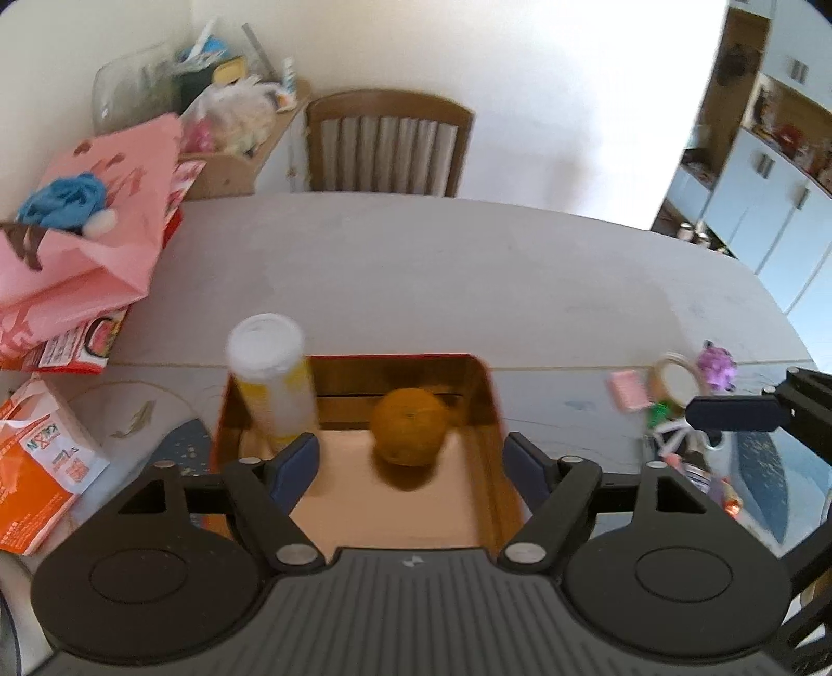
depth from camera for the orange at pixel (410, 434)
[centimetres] About 23.8 centimetres from the camera.
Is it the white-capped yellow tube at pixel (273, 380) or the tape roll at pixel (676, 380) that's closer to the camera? The white-capped yellow tube sits closer.
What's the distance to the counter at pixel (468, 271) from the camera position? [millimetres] It's roughly 436 millimetres from the lens.
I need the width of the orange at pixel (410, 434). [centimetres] Probably around 5.0 centimetres.
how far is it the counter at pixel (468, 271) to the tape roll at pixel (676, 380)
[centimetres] Close to 26.3 centimetres.
